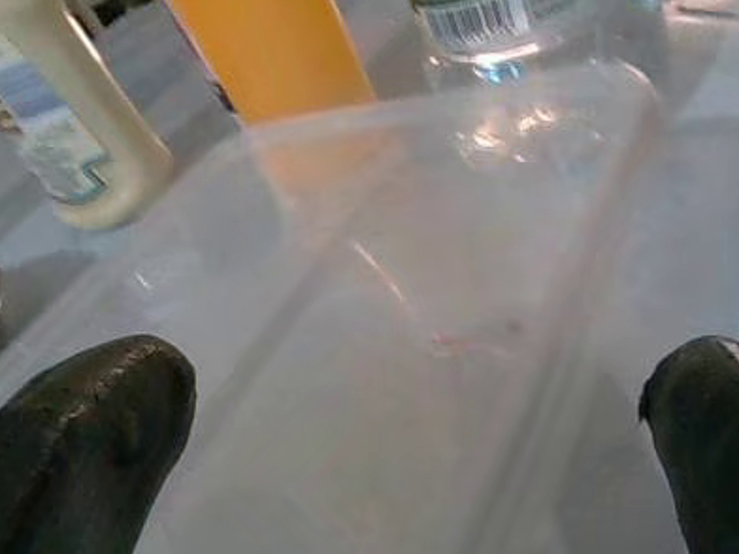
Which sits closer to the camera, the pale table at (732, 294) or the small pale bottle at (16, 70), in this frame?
the pale table
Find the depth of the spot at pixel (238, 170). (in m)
0.294 m
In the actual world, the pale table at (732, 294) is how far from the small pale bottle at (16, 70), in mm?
246 mm
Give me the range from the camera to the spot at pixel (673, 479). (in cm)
9.2 cm
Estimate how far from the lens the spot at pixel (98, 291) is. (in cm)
26.6 cm
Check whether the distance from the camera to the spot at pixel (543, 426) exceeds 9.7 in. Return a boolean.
false
